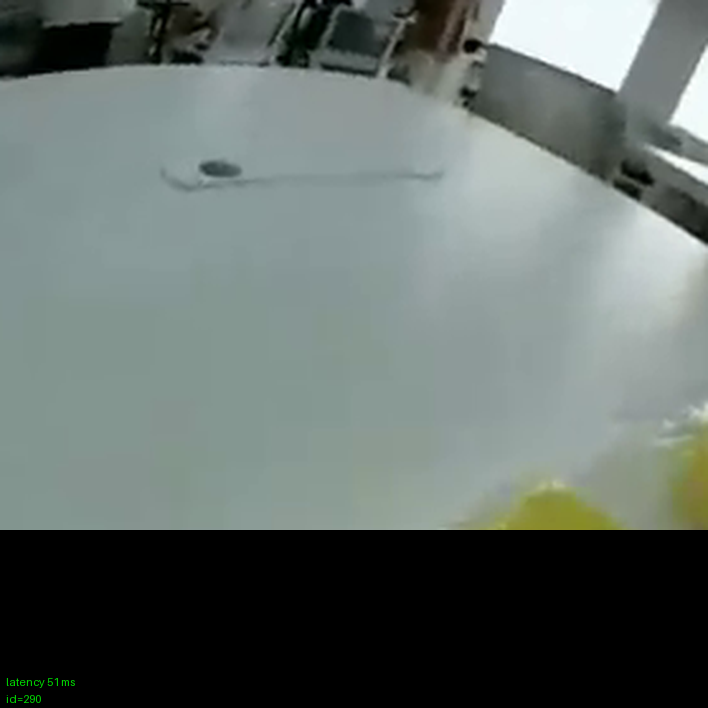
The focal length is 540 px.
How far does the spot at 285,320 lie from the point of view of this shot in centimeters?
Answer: 27.9 centimeters
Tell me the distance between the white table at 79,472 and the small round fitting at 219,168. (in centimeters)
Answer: 32.3 centimeters
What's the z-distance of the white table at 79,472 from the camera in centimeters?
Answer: 16.9 centimeters
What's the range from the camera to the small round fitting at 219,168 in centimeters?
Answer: 45.3 centimeters
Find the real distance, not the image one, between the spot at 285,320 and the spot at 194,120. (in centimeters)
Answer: 38.4 centimeters
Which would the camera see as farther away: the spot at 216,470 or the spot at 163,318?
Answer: The spot at 163,318
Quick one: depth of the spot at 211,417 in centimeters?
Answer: 20.8 centimeters
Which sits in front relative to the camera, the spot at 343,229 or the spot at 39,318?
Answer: The spot at 39,318
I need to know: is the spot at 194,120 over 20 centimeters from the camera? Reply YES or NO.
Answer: YES
